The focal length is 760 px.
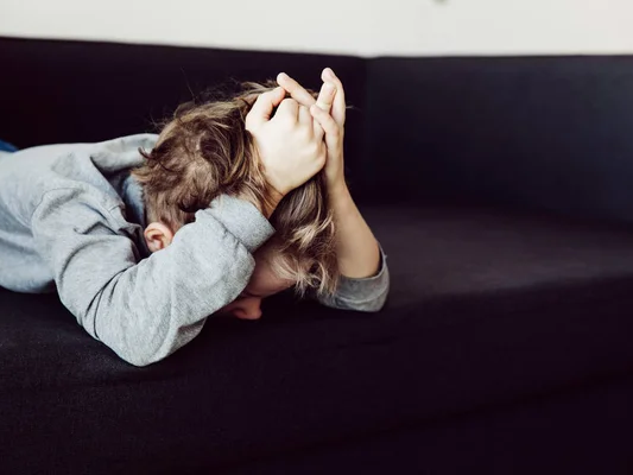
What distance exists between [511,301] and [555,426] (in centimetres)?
23

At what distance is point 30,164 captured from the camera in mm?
932

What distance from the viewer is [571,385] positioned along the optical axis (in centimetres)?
112

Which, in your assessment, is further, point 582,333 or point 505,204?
point 505,204

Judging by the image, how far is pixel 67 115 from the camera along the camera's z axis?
140cm

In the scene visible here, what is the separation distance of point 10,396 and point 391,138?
1268mm

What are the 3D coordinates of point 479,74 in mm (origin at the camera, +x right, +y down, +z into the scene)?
(359, -360, 1673)

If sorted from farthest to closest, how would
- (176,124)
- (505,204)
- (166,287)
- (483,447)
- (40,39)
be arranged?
(505,204)
(40,39)
(483,447)
(176,124)
(166,287)

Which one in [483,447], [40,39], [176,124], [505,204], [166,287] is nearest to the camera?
[166,287]

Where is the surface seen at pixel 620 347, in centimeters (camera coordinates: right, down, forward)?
(45, 16, 113)

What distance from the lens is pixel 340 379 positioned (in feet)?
2.91

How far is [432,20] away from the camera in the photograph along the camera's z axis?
2.09 metres

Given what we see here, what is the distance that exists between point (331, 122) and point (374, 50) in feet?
4.34

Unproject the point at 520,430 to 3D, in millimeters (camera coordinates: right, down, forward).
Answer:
(293, 277, 1089)

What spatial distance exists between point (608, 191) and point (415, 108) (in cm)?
50

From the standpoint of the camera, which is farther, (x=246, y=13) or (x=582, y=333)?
(x=246, y=13)

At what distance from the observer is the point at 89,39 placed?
58.7 inches

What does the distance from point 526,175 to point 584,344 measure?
0.61 m

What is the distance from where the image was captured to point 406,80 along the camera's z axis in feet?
5.88

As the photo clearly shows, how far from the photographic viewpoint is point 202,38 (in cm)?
175

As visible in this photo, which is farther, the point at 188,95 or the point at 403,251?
the point at 188,95

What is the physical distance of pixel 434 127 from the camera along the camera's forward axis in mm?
1765

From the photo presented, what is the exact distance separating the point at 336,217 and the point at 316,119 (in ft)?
0.47
